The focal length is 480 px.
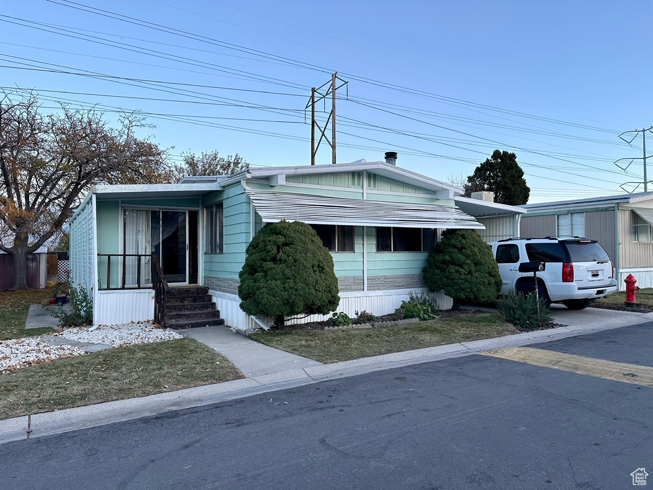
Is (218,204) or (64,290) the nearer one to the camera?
(218,204)

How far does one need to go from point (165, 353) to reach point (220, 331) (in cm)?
241

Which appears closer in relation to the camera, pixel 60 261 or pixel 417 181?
pixel 417 181

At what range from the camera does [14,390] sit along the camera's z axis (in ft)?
20.0

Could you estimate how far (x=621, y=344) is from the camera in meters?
8.76

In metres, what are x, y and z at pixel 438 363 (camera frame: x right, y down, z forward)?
(1.77, 1.87, 7.65)

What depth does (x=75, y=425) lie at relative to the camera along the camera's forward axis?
5129 mm

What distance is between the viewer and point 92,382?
21.2ft

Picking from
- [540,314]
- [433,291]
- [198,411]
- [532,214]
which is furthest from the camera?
[532,214]

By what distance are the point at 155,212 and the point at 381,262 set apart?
589 centimetres

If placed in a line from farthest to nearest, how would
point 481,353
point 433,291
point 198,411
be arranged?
1. point 433,291
2. point 481,353
3. point 198,411

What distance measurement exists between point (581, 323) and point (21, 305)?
1727cm

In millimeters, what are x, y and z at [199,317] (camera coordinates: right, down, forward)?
(-2914, 1671, 11125)

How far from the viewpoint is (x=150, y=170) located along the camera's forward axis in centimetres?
2273

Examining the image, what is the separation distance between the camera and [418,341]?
9023 millimetres

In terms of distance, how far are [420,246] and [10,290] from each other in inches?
787

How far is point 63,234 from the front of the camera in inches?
910

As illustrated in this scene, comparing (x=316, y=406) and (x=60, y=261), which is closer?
(x=316, y=406)

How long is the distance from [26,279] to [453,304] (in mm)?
21090

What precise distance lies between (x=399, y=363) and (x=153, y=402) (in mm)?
3716

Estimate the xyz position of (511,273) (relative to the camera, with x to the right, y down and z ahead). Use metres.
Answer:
(4.91, 0.76, 12.84)

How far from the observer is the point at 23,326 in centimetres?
1187

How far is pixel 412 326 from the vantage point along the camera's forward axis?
10.5 m
